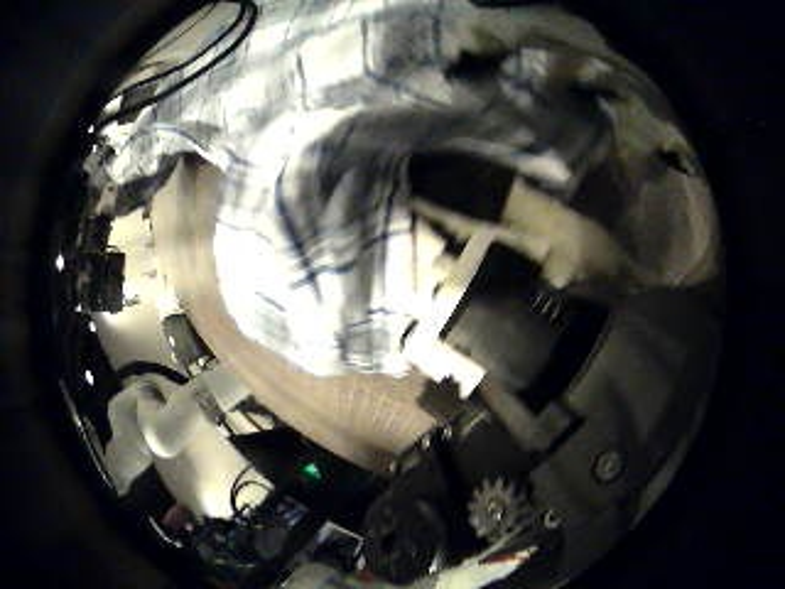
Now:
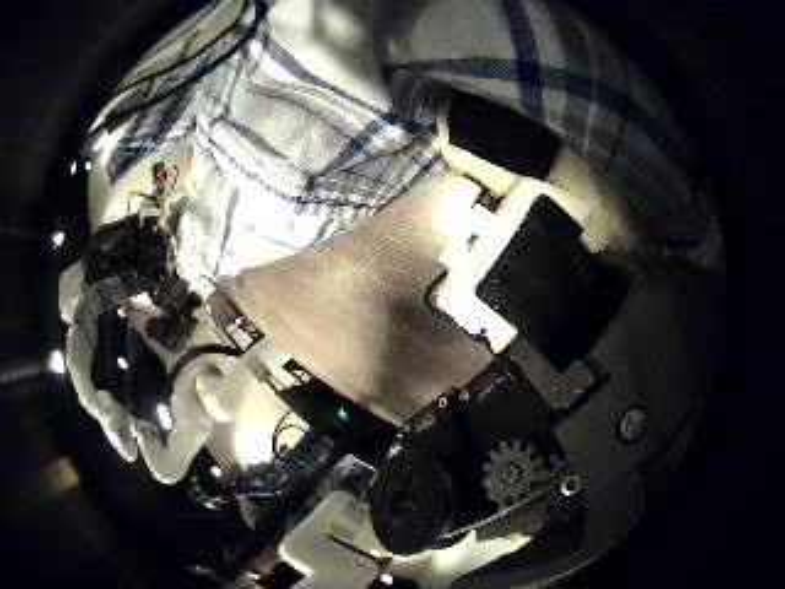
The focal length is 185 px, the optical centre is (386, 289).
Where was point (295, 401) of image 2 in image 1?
[255, 451]
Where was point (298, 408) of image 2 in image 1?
[258, 461]
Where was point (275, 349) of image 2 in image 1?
[228, 382]
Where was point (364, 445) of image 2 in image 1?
[343, 508]
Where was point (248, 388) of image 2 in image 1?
[192, 424]
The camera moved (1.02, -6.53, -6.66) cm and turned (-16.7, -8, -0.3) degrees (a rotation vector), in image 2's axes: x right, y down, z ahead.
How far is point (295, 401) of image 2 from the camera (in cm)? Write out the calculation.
Same point in image 1: (255, 451)
Lens distortion: too large to triangulate
Depth ≈ 46.6 cm
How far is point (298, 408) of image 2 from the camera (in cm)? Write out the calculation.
Same point in image 1: (258, 461)
Lens distortion: too large to triangulate
Depth ≈ 44.3 cm
